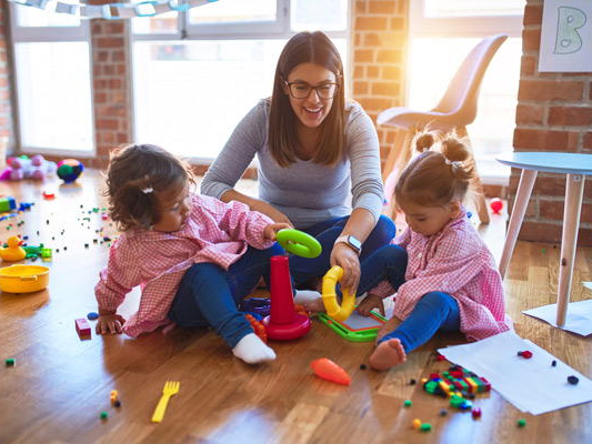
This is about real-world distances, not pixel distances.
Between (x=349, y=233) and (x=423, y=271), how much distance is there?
0.70ft

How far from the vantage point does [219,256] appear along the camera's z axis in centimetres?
148

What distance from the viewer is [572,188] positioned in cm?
157

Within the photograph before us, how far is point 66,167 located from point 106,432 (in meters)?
2.97

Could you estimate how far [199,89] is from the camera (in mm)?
4237

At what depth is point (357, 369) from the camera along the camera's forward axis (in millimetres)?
1354

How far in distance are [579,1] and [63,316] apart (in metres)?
2.12

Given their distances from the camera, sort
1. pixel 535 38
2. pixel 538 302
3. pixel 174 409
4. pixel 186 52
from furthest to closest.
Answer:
pixel 186 52, pixel 535 38, pixel 538 302, pixel 174 409

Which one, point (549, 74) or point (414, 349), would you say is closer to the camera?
point (414, 349)

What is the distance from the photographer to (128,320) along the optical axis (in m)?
1.55

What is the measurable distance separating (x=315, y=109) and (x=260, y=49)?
8.14 feet

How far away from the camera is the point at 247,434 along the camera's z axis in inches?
43.2

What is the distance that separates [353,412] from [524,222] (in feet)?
5.41

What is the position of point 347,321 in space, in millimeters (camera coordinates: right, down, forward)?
(135, 262, 1599)

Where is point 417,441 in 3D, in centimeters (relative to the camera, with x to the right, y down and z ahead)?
(22, 39, 108)

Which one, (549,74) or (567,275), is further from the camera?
(549,74)

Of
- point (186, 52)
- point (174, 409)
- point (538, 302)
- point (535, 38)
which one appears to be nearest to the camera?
point (174, 409)

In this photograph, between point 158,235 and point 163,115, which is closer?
point 158,235

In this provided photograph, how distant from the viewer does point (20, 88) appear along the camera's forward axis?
4.62 meters

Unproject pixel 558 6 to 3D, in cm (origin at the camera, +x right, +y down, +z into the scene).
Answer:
(100, -83, 232)

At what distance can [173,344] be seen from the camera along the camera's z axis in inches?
58.5

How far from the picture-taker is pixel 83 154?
4.57m

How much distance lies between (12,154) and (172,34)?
167 centimetres
